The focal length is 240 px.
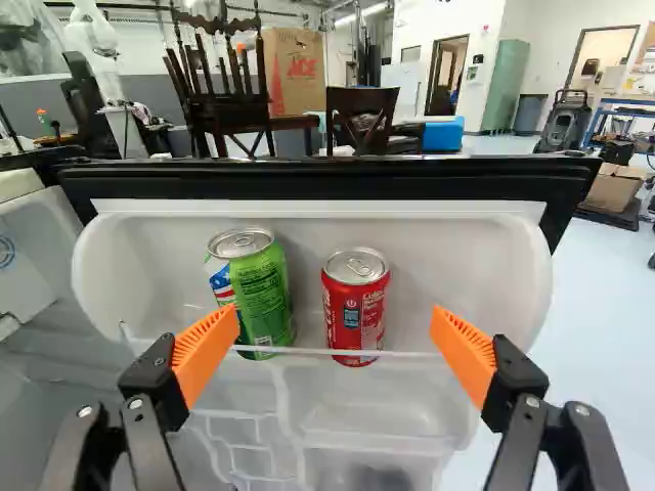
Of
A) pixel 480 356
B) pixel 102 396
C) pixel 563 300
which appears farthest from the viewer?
pixel 563 300

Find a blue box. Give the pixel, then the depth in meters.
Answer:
[444, 134], 3.350 meters

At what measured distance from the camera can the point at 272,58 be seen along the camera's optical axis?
6.510 feet

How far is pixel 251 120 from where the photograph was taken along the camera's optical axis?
1691 millimetres

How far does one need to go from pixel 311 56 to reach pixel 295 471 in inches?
105.32

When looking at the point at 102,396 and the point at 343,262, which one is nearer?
the point at 343,262

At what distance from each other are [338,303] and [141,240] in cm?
20.8

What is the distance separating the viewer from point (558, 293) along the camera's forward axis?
4.009 ft

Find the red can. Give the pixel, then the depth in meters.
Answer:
[354,308], 0.189 meters

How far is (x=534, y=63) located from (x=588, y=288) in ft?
21.850

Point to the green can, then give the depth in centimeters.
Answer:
(252, 291), 19.0 centimeters

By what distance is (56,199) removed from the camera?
230 millimetres

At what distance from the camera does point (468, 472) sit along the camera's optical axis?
25.26 inches

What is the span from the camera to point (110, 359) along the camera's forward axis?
1.207 feet

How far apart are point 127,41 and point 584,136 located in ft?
28.452

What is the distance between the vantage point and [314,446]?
347mm

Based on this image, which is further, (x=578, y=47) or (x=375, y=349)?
(x=578, y=47)

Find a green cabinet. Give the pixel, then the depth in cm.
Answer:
(507,86), 537.8 cm

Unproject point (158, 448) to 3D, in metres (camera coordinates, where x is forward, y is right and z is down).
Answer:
(0.083, -0.062, 0.067)

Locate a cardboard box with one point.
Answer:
(296, 72)

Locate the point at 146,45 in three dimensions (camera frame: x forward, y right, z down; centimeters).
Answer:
(528.8, -426.0, -468.5)

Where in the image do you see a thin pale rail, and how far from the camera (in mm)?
(298, 352), 217 mm

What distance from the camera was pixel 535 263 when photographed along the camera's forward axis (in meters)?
0.171
